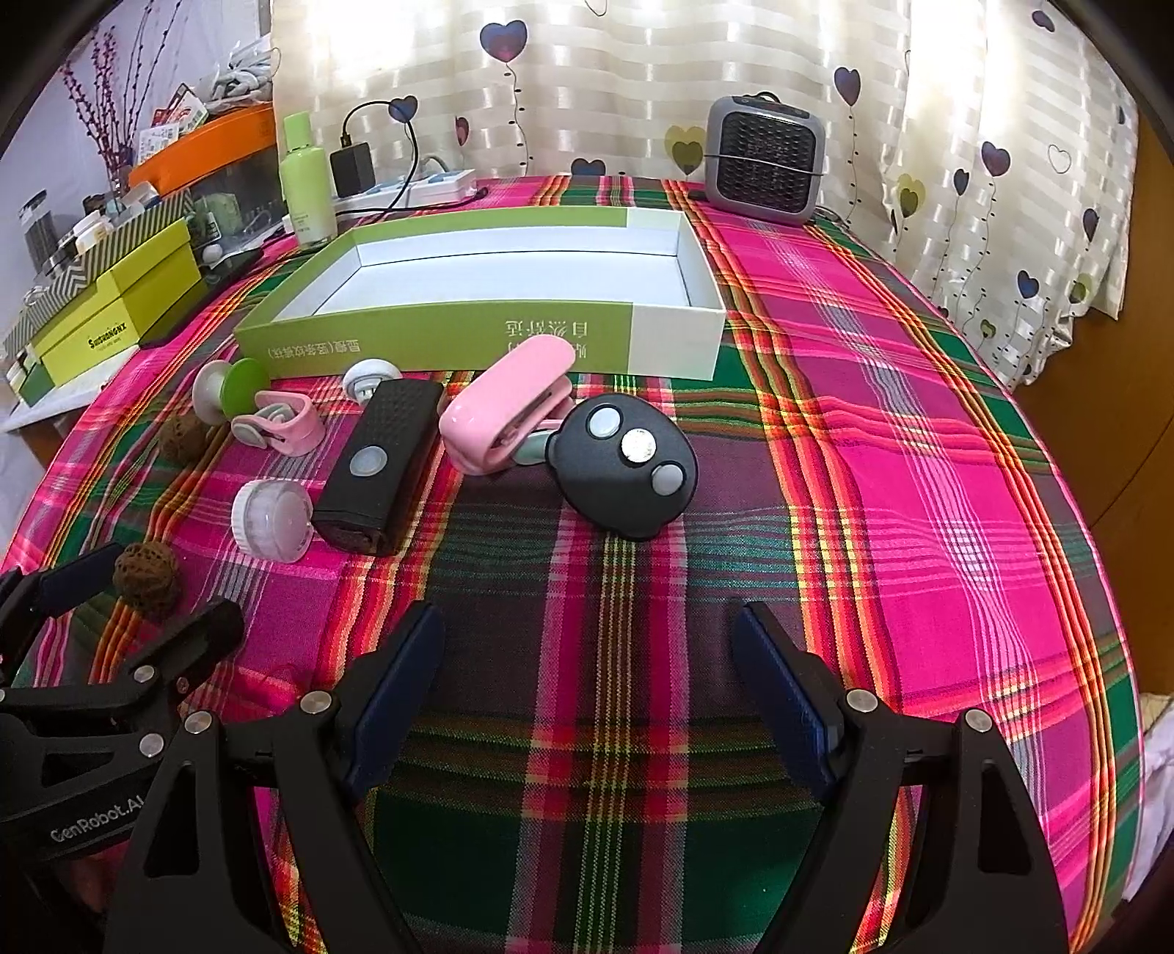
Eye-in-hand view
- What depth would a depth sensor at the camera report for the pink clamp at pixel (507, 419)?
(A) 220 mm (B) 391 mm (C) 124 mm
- C
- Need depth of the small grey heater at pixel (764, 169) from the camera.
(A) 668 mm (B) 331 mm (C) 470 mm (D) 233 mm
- B
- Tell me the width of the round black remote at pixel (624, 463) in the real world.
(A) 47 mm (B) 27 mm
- A
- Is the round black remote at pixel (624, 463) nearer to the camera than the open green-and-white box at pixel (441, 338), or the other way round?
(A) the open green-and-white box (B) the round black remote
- B
